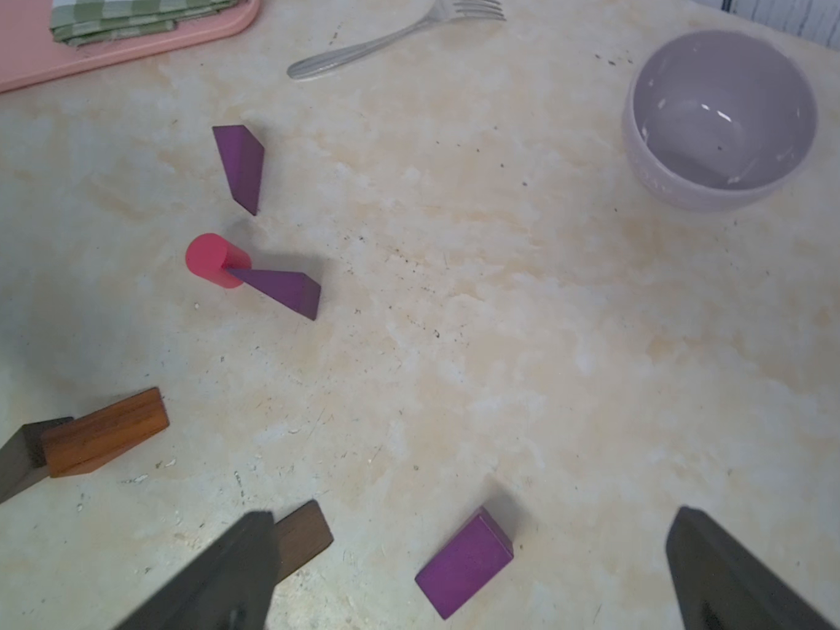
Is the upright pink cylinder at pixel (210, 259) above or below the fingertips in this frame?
above
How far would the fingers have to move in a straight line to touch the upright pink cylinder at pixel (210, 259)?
26.9 cm
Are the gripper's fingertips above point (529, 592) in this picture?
yes
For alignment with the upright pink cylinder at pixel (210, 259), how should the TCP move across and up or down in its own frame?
18.4 cm left / 2.4 cm down
